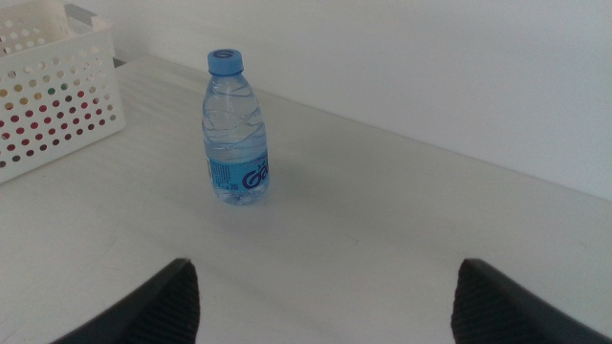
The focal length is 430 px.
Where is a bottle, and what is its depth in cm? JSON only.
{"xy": [237, 134], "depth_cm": 42.0}
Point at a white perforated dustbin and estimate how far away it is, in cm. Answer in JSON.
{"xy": [53, 87], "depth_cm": 49.7}
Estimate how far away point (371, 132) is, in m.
0.615
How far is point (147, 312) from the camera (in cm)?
8.7
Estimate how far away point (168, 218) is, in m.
0.468
